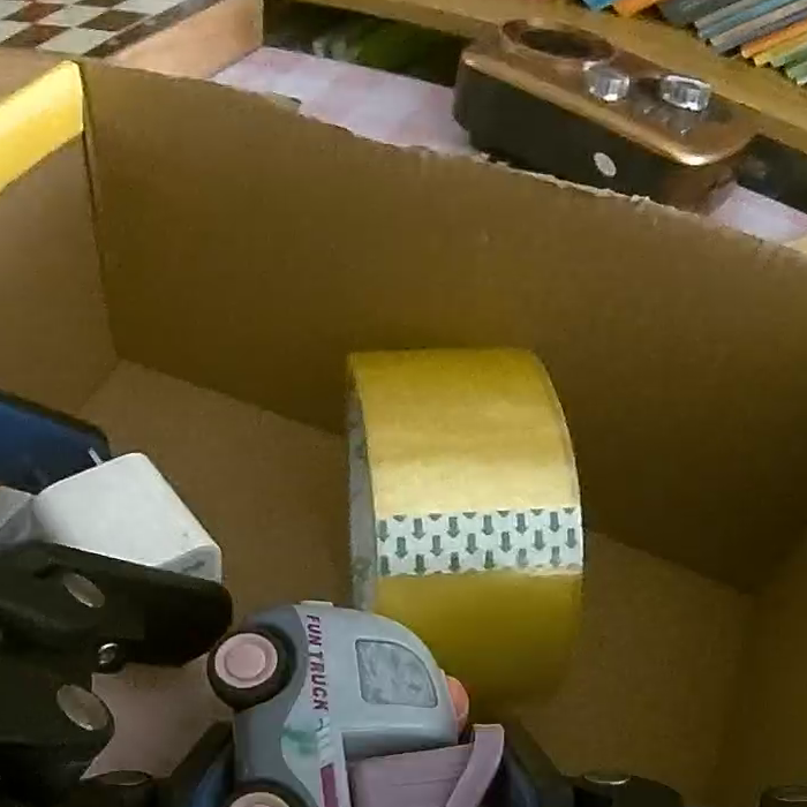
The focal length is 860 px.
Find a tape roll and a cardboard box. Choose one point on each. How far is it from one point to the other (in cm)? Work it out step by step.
Tape roll: at (458, 440), depth ≈ 17.4 cm
Cardboard box: at (176, 274), depth ≈ 24.9 cm
Offset in the image plane ≈ 9.7 cm
Depth offset = 24.9 - 17.4 = 7.5 cm
Straight-line distance = √(offset in the image plane² + depth offset²) = √(9.7² + 7.5²) = 12.3 cm
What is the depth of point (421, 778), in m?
0.121
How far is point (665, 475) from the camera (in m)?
0.226
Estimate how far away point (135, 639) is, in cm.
12.8
